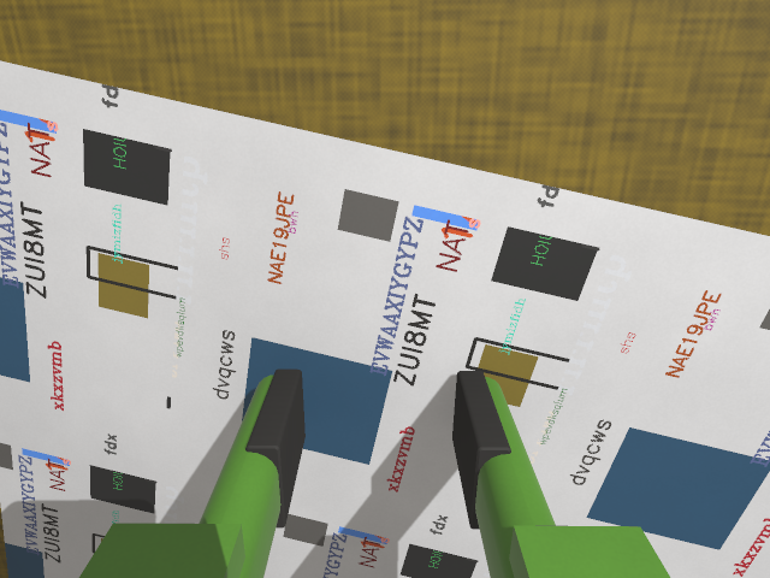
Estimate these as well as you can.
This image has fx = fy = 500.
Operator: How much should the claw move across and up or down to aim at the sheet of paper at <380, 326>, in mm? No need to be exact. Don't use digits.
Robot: Right one millimetre; up twenty-four millimetres
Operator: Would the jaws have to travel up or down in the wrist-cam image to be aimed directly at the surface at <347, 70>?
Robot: Up
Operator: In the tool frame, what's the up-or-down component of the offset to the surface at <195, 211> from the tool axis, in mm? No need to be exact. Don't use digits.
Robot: Up fifty-eight millimetres
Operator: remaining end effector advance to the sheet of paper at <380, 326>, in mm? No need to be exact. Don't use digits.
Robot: Five millimetres
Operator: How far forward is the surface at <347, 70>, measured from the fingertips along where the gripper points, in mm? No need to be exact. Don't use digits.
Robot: Six millimetres
